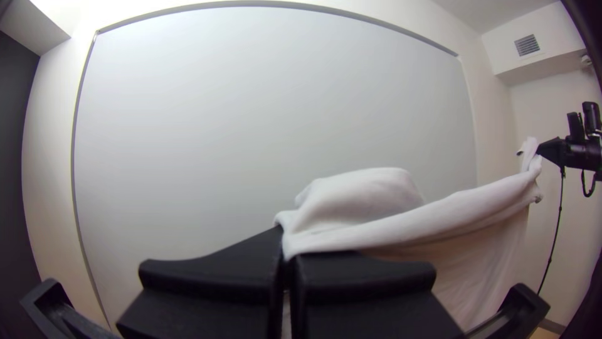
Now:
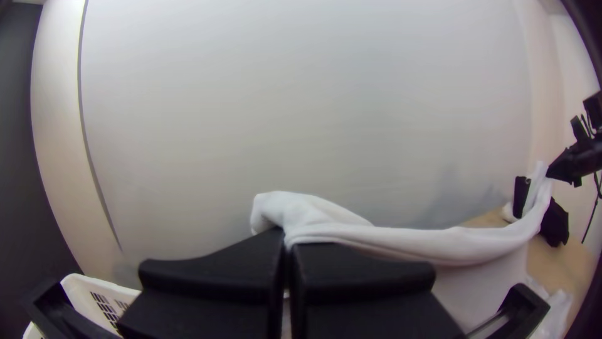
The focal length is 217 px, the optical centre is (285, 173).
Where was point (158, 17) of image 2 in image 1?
[147, 155]
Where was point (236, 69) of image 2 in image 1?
[211, 223]
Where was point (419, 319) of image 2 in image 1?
on the gripper
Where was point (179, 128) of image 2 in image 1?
[167, 257]
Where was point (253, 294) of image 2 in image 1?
on the gripper
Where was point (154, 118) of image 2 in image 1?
[146, 244]
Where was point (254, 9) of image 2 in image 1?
[226, 171]
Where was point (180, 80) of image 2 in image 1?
[167, 221]
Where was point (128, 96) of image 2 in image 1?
[123, 219]
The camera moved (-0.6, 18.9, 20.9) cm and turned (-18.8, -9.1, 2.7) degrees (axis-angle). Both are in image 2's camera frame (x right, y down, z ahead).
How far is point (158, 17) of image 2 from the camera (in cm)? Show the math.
Same point in image 1: (147, 155)
Lens distortion: too large to triangulate
Depth ≈ 39.7 cm
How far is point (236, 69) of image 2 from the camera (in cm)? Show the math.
Same point in image 1: (211, 223)
Lens distortion: too large to triangulate
Depth ≈ 45.6 cm
